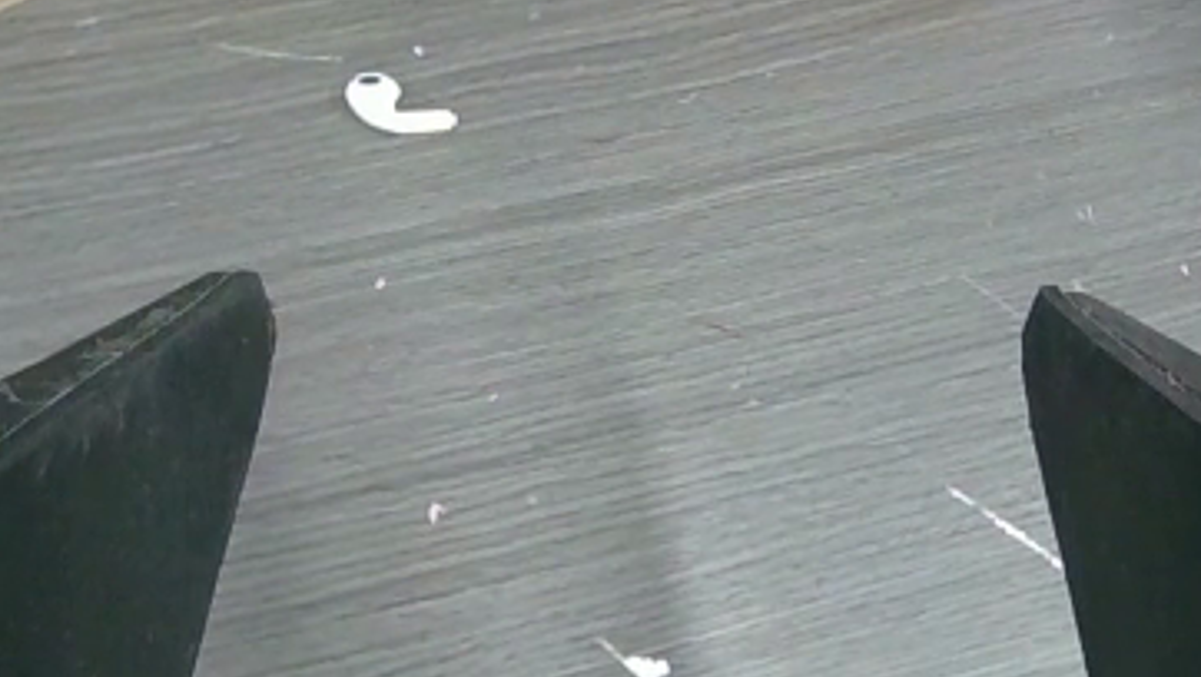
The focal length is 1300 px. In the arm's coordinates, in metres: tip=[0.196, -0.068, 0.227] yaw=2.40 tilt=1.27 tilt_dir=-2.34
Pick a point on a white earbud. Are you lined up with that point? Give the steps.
White earbud: pixel (376, 94)
Where the gripper would land if lowered vertically: (579, 523)
Error right in the picture ~ -0.063 m
Error up in the picture ~ 0.120 m
Picture right, in the arm's axes = (cos(yaw), sin(yaw)) = (cos(2.40), sin(2.40)) = (-0.737, 0.675)
Picture up, in the arm's axes = (-sin(yaw), cos(yaw)) = (-0.675, -0.737)
Move = error right * picture right + error up * picture up = -0.063 * (-0.737, 0.675) + 0.120 * (-0.675, -0.737) = (-0.035, -0.131) m
New position = tip + move = (0.196, -0.068) + (-0.035, -0.131) = (0.161, -0.199) m
Distance to move = sqrt((-0.035)**2 + (-0.131)**2) = 0.136 m
Lined up (within 0.02 m)? 0.136 >= 0.02, so no
